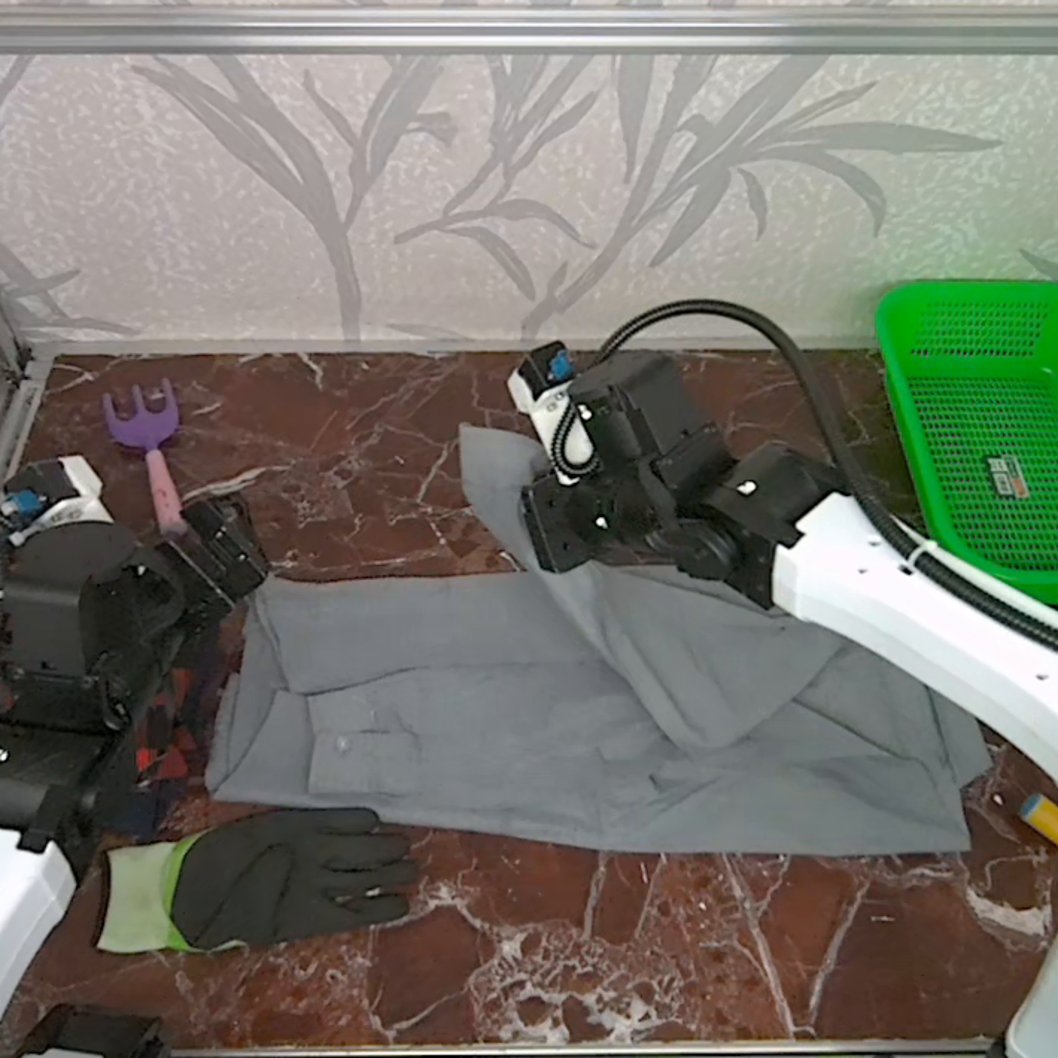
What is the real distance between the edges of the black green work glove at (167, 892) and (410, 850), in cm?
19.3
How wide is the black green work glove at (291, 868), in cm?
9.1
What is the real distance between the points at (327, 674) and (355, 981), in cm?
25.0
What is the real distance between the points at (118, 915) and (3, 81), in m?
0.746
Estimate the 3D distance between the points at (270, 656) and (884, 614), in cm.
59.3
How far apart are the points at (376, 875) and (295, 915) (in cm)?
6.8
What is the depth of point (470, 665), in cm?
98.1
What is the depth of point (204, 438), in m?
1.170
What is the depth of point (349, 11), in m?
0.977
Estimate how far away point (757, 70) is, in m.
1.038
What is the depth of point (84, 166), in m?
1.100
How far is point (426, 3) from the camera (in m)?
0.976
